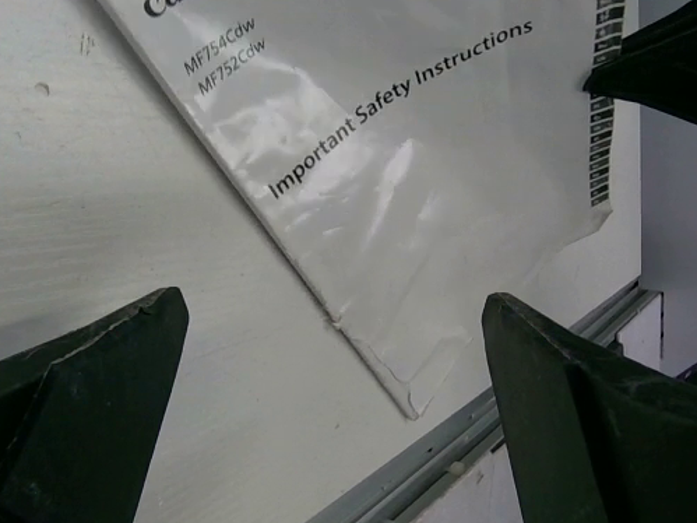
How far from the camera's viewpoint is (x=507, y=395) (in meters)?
0.128

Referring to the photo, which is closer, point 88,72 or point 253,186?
point 88,72

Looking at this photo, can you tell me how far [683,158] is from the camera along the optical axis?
677 mm

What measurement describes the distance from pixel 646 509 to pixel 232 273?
0.168 metres

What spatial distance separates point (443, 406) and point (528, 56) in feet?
0.672

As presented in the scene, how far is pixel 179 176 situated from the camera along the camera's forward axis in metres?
0.193

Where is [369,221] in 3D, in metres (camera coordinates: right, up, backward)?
(0.010, 0.018, -0.249)

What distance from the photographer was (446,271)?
0.962ft

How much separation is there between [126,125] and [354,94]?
0.298 feet

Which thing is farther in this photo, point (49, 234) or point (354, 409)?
point (354, 409)

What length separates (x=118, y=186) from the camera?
0.177 metres

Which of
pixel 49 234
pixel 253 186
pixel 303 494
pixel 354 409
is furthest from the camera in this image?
pixel 354 409

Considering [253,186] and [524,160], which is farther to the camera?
[524,160]

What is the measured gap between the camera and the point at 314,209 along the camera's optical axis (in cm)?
23.1

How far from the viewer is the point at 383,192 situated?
0.250 metres

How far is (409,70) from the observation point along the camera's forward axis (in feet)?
0.751

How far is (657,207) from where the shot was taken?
2.333ft

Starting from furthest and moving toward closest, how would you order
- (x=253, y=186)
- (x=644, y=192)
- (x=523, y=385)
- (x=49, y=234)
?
(x=644, y=192), (x=253, y=186), (x=49, y=234), (x=523, y=385)

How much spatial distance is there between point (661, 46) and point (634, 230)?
0.449m

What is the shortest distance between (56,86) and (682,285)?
77.3 cm

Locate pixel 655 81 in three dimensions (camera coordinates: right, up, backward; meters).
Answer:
(0.146, 0.085, -0.255)

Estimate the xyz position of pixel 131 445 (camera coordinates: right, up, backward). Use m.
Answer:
(-0.047, -0.040, -0.120)

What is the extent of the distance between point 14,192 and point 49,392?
92 mm
